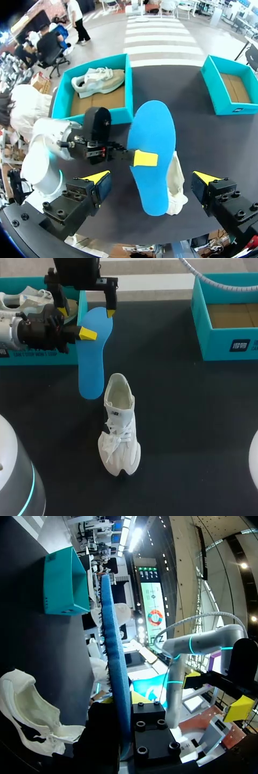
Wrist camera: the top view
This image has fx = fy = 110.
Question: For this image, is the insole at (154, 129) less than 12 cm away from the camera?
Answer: no

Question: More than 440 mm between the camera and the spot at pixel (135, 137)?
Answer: no

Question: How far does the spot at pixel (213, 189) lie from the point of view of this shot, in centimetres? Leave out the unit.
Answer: 5.4

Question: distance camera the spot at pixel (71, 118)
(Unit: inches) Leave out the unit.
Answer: 16.4

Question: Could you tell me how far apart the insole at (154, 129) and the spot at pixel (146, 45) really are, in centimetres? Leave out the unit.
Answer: 210.2

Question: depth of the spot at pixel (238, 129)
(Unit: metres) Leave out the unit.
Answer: 0.386

